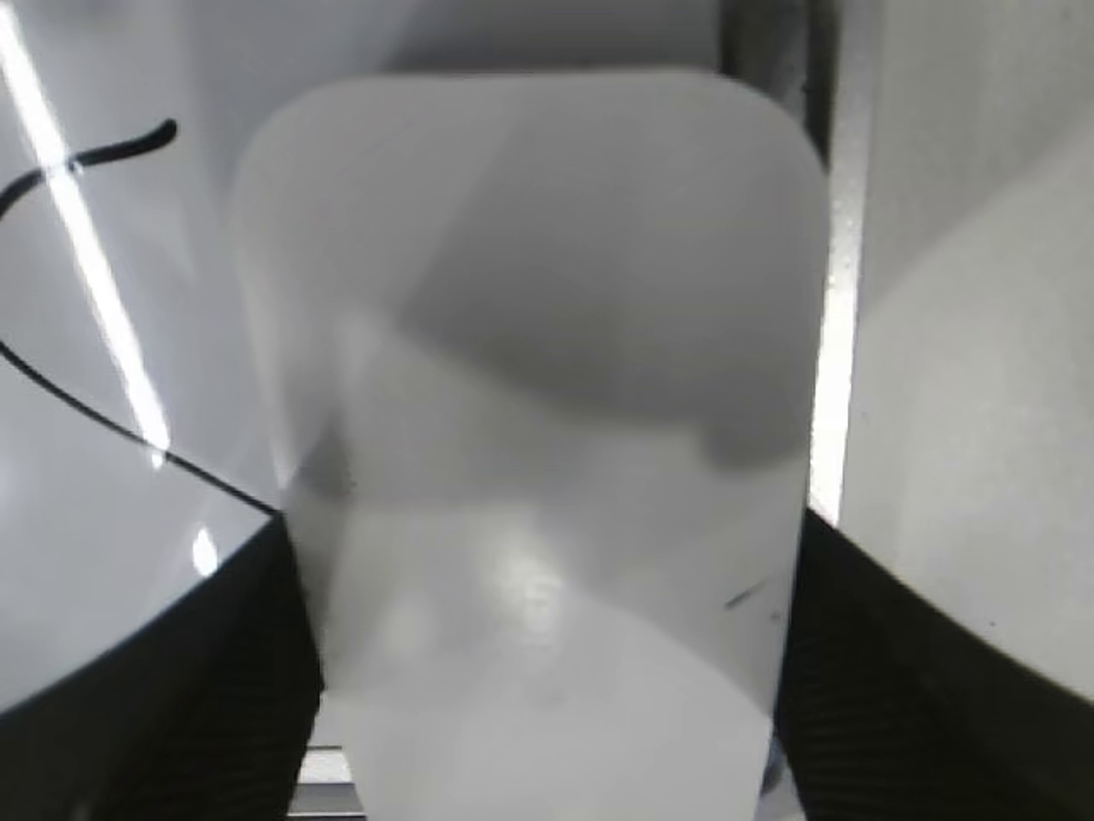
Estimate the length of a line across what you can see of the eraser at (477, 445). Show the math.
Real span ≈ 5.7 cm
Endpoints: (286, 445), (807, 445)
Apparent span = 807 - 286 = 521 px
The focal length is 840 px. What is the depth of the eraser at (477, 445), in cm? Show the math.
Depth = focal length · real span / apparent span = 840 · 5.7 / 521 = 9.2 cm
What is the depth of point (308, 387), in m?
0.090
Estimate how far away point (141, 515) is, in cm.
14.0
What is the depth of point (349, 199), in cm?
8.1
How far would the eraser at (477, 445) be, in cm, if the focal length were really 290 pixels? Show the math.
Depth = focal length · real span / apparent span = 290 · 5.7 / 521 = 3.2 cm
